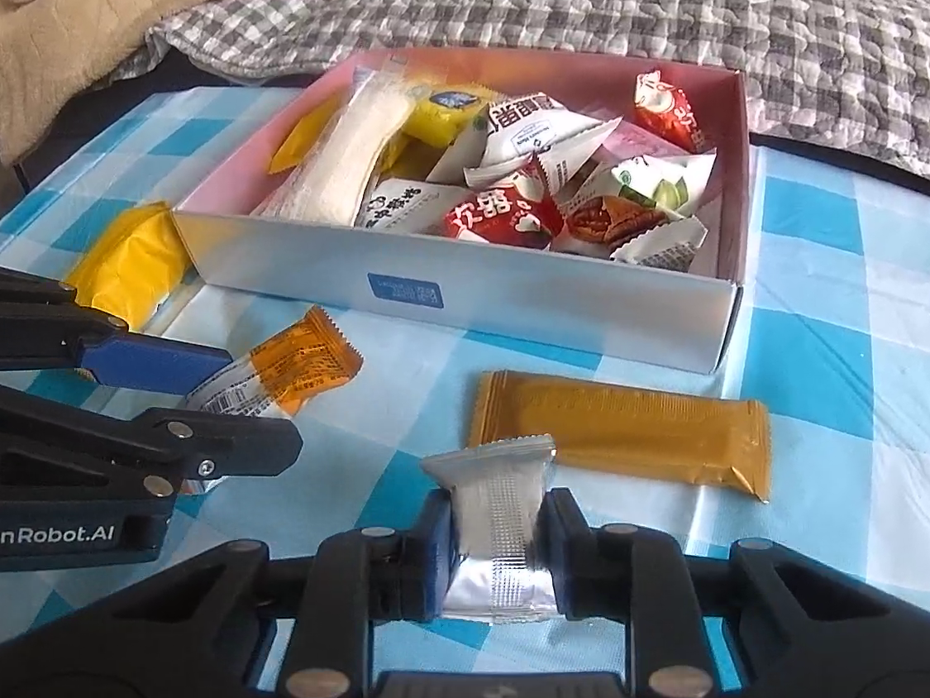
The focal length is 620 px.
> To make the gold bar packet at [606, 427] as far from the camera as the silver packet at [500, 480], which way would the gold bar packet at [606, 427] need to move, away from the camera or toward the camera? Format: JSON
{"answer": "toward the camera"}
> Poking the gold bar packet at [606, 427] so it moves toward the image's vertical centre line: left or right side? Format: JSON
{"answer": "right"}
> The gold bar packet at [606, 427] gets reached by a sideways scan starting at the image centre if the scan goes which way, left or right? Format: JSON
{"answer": "right"}
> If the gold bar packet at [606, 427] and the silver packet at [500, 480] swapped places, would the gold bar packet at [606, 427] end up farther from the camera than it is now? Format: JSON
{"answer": "no"}
